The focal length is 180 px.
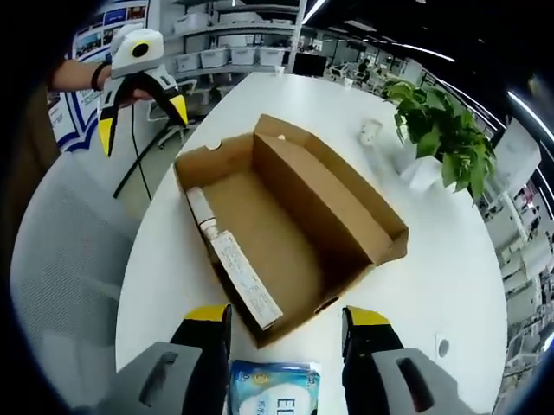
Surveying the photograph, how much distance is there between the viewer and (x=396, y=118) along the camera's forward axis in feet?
1.474

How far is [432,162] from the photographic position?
0.338 metres

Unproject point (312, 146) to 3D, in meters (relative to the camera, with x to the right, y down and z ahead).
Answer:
(0.058, -0.175, 0.387)

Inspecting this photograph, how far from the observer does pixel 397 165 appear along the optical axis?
1.509 ft

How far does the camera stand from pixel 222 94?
1837mm

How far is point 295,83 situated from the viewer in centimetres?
87.7

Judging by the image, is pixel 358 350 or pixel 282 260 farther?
pixel 282 260

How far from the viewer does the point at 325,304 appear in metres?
0.167

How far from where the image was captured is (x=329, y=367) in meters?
0.189

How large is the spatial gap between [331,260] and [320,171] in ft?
0.544

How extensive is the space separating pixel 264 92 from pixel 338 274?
0.842 meters

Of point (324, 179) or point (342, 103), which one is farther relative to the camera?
point (342, 103)

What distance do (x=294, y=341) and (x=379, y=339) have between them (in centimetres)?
17.8

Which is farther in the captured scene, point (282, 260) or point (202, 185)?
point (202, 185)

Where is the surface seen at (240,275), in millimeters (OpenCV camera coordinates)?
(-49, 56, 186)

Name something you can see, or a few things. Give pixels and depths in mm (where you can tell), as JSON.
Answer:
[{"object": "cup", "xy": [370, 131], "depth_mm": 476}, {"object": "plant", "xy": [441, 138]}, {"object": "pack", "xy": [273, 389]}]

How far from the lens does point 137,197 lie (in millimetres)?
1183

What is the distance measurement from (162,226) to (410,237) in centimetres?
49.3
